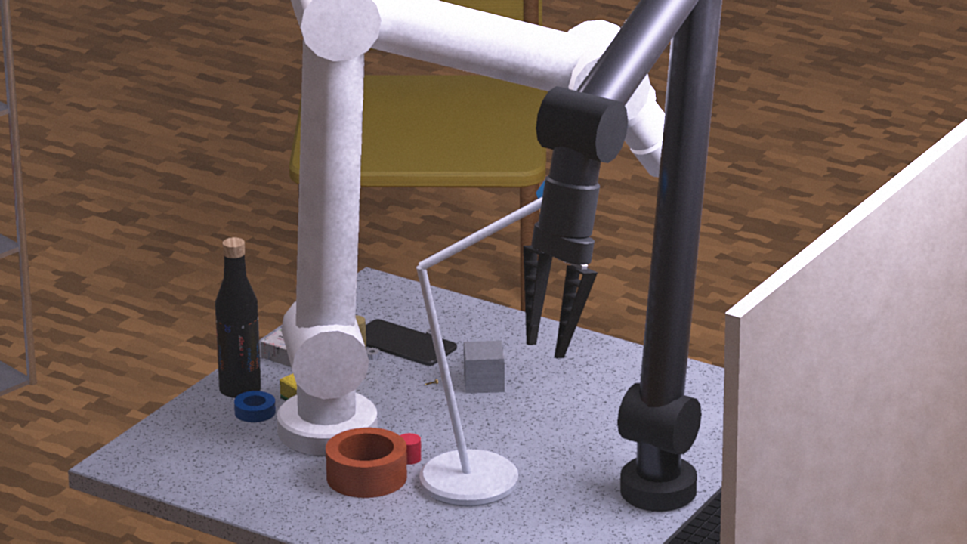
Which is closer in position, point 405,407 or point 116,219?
point 405,407

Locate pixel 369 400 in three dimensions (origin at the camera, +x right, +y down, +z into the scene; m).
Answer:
(-0.159, 0.178, 5.158)

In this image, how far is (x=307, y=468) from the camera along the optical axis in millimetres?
5058

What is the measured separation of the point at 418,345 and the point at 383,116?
1.221 metres

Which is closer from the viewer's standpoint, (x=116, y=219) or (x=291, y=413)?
(x=291, y=413)

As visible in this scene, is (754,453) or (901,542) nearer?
(754,453)

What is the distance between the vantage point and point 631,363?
209.37 inches

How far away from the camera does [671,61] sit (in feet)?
15.618

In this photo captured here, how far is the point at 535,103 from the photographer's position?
21.511 ft

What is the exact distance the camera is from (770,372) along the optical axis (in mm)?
4424

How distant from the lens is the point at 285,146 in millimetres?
7501

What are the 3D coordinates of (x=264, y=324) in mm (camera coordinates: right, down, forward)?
(-403, 97, 6807)

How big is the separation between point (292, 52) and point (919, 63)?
1.335 m

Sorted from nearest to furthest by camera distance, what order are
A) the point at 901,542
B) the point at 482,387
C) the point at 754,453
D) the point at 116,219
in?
the point at 754,453, the point at 901,542, the point at 482,387, the point at 116,219

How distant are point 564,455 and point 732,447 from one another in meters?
0.710

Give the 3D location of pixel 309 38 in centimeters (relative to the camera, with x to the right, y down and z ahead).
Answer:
(-22.6, -30.4, 481.2)

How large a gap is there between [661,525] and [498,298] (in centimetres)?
201.3

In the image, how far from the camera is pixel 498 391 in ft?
17.204

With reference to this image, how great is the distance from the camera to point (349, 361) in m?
5.035

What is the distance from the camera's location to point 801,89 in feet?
25.367

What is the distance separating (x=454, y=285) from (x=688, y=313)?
2098 millimetres

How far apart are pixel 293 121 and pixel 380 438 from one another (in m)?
2.638

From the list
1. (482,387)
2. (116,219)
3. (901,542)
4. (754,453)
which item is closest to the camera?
(754,453)
